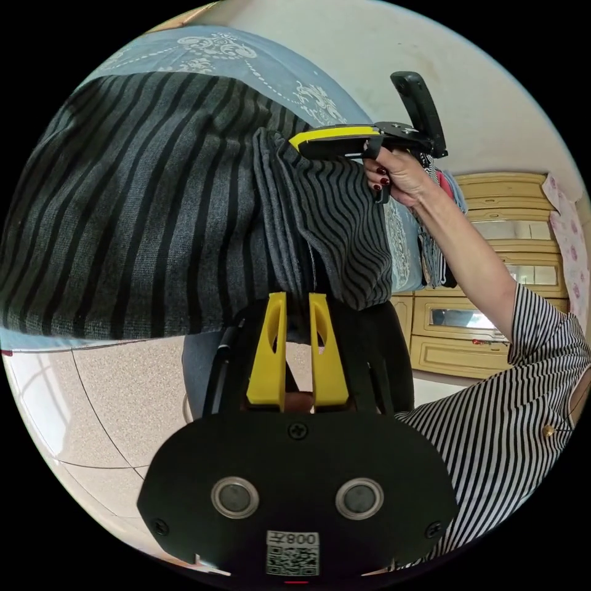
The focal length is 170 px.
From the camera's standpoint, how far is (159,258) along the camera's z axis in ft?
0.405

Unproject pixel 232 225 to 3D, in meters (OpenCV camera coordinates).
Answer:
(-0.073, -0.084, 0.172)

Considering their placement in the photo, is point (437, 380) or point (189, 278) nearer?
point (189, 278)

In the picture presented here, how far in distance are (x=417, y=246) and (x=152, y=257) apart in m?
1.519

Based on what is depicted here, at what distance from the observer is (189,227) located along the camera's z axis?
0.141 meters

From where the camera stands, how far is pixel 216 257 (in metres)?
0.165

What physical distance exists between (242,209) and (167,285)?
11.9cm

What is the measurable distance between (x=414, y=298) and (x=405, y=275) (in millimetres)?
1190

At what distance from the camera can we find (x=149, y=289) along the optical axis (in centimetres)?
11.6

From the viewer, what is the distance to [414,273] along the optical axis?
971 mm

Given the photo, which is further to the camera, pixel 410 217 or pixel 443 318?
pixel 443 318

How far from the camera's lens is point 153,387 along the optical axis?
0.577 meters

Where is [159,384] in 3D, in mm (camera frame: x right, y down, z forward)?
(-657, 393, 599)

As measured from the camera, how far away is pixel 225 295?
0.547 ft

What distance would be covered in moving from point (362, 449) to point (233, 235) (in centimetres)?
20.3

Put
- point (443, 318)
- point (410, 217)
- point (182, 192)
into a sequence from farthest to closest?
point (443, 318) → point (410, 217) → point (182, 192)

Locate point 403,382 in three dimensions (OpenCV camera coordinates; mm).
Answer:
(269, 208, 367)

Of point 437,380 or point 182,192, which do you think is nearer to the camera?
point 182,192

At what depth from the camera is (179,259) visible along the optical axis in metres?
0.134

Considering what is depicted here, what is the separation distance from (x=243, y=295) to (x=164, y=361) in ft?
2.553

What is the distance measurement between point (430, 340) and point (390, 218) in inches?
64.06

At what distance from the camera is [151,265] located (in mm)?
119

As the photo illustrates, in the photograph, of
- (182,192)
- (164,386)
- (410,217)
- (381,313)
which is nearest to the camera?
(182,192)
